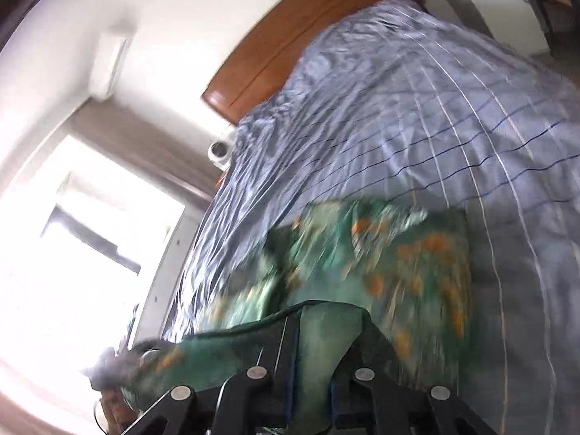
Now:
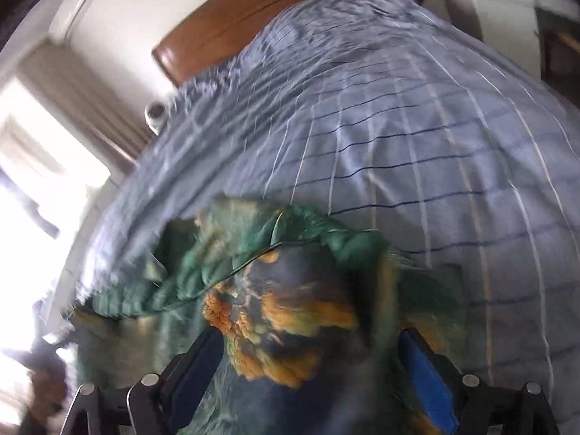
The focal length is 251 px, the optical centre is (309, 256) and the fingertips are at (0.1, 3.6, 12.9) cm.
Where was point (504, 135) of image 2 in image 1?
[489, 120]
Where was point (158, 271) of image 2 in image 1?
[268, 264]
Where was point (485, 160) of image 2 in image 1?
[477, 142]
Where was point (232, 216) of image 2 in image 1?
[323, 213]
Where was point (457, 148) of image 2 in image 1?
[459, 139]
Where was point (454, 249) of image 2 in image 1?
[462, 203]
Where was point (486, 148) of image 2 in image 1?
[477, 134]
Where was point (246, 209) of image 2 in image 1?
[332, 207]
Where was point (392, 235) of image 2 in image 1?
[426, 205]
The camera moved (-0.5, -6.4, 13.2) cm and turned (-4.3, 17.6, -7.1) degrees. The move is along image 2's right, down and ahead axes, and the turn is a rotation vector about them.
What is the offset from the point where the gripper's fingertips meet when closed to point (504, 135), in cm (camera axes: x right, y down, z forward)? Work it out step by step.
Same point in image 1: (489, 120)
Lens distortion: too large to triangulate
Depth ~ 17.7 cm
Right of the camera ~ 20.2 cm
Down from the camera ~ -12.5 cm
From the fingertips = (right, down, depth) - fingertips = (20.2, -12.5, 17.7) - (0.1, 3.6, 12.9) = (20.1, -16.1, 4.8) cm
Between the fingers? no
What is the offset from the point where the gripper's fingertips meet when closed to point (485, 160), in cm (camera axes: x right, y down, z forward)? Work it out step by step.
Same point in image 1: (477, 142)
Lens distortion: too large to triangulate
Depth ~ 18.7 cm
Right of the camera ~ 17.2 cm
Down from the camera ~ -9.4 cm
From the fingertips = (right, down, depth) - fingertips = (17.2, -9.4, 18.7) - (0.1, 3.6, 12.9) = (17.1, -13.0, 5.8) cm
Between the fingers? no
